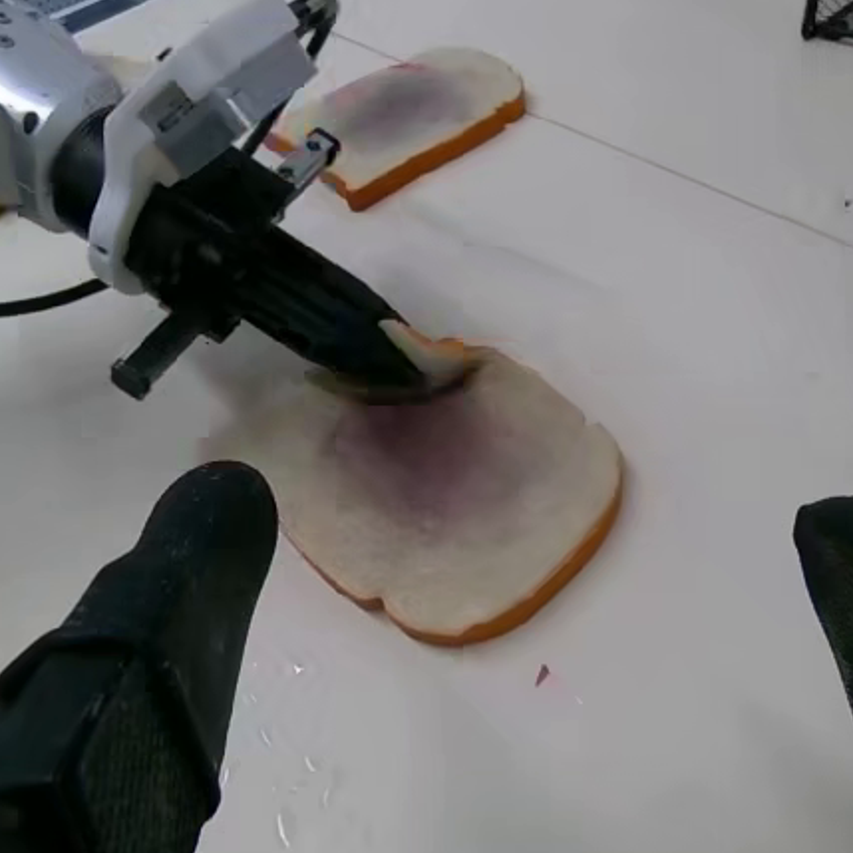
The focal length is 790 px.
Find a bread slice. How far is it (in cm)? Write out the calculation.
Pixel: (452, 510)
Edge pixels: (331, 583), (537, 376)
Size in pixels = √((537 − 331)² + (583 − 376)²) = 292 px
True size ≈ 10.2 cm
Depth = focal length × true size / size in pixels = 790 × 10.2 / 292 = 27.6 cm
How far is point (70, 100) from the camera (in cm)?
25.0
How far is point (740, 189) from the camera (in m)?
0.36
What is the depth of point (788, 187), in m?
0.35
